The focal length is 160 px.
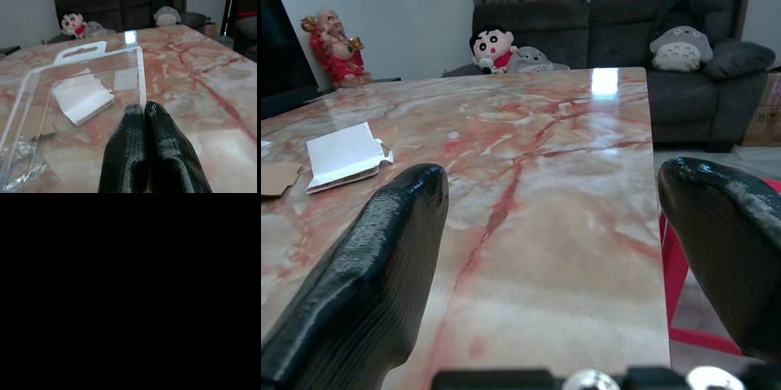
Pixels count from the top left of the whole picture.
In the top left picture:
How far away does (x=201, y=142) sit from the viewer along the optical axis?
0.697 feet

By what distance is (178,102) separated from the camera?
28.9 cm

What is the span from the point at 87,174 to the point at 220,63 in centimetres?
38.0

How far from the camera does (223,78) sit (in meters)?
0.337

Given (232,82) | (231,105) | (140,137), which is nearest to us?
(140,137)

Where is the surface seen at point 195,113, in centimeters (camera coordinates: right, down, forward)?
(10.6, 2.8, 26.0)

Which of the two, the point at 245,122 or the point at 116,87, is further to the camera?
the point at 245,122

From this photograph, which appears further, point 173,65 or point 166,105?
point 173,65

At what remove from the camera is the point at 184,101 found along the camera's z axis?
290 mm

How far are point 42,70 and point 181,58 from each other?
0.387 meters

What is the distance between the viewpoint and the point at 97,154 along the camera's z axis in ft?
0.724

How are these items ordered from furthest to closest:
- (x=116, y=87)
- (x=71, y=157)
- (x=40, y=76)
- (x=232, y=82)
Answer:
(x=232, y=82)
(x=71, y=157)
(x=116, y=87)
(x=40, y=76)

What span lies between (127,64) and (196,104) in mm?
172

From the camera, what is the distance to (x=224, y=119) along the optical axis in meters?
0.241

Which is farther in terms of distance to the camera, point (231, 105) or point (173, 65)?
point (173, 65)

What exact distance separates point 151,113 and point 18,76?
0.581 meters

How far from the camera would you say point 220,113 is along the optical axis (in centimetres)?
25.2

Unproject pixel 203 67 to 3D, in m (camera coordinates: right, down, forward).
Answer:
(0.176, -0.068, 0.388)

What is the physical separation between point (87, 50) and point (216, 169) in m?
0.189

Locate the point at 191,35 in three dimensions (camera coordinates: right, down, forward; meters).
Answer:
(0.238, -0.231, 0.623)

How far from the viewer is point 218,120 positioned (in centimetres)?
24.2

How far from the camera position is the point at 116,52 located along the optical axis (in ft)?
0.487
